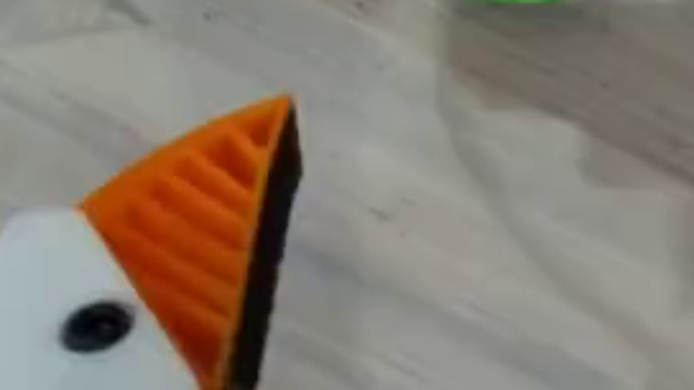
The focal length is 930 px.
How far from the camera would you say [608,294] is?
0.389 meters

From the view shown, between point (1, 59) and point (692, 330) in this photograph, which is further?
point (1, 59)

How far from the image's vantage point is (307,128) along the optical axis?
15.90 inches

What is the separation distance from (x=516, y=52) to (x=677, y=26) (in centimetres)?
6.4

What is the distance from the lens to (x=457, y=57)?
373 mm

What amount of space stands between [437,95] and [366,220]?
6.6 centimetres

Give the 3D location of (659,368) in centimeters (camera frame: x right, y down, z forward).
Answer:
(13.3, 7.4, 39.3)

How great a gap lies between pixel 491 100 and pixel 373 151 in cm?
5.6

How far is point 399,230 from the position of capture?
0.408 m

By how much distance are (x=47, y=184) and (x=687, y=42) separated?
0.291 meters

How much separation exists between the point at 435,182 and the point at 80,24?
16.7 cm

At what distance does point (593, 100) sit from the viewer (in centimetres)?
36.2

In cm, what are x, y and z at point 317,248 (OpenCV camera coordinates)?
(-1.2, 2.3, 42.3)

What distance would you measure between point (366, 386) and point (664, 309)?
0.140 m

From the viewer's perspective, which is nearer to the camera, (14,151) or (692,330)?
(692,330)

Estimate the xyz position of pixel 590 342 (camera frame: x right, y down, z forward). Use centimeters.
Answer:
(10.4, 6.4, 39.9)

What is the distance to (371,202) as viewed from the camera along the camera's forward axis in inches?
16.03

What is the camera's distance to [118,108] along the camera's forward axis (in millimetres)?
428

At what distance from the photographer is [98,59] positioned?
42.3 cm

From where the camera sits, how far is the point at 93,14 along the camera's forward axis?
416mm
